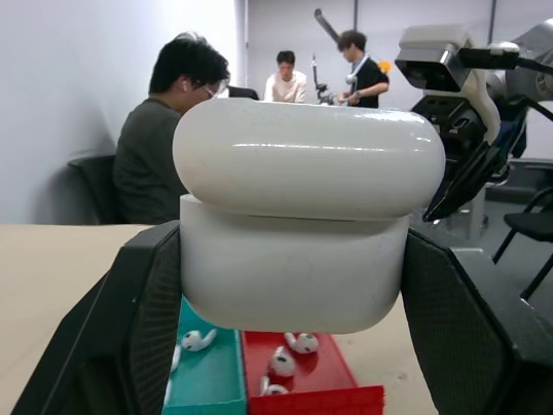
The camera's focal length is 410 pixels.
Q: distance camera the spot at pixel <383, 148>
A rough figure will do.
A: It's about 81 millimetres away.
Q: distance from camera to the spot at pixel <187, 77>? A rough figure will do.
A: The spot at pixel <187, 77> sits about 1176 millimetres away.
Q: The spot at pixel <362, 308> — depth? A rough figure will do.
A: 90 millimetres.
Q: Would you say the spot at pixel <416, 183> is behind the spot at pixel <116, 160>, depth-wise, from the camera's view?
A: No
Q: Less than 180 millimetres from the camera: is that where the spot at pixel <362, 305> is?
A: Yes
